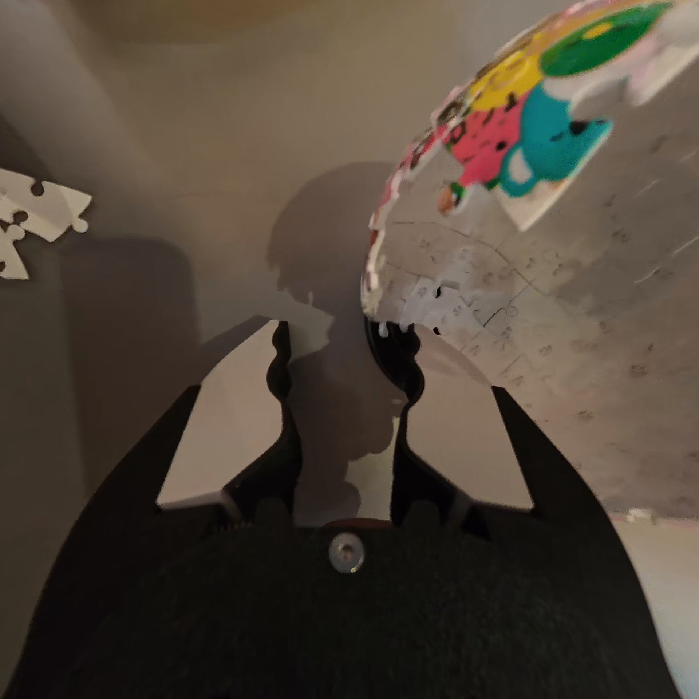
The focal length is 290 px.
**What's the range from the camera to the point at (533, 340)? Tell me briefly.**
12.0 centimeters from the camera.

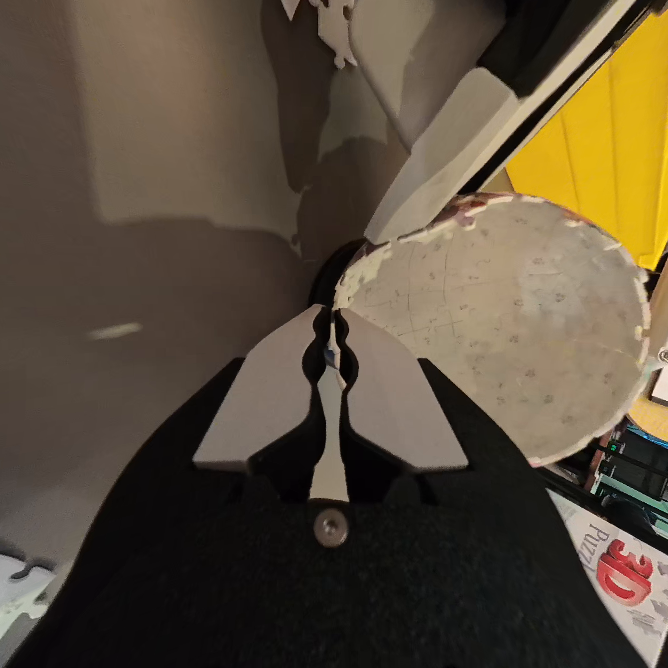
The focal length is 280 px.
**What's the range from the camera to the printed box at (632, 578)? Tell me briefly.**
27.0 centimeters from the camera.

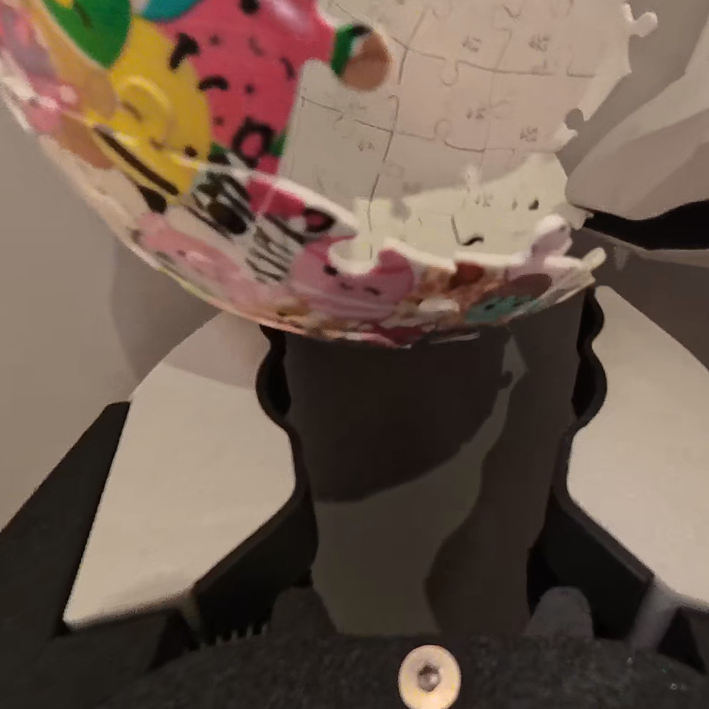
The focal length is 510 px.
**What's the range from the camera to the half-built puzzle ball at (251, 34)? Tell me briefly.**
4.8 centimeters from the camera.

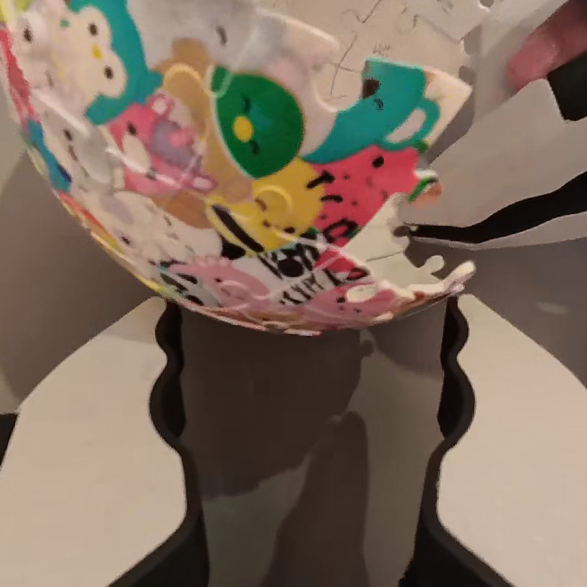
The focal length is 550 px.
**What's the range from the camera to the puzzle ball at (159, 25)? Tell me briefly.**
6.8 centimeters from the camera.

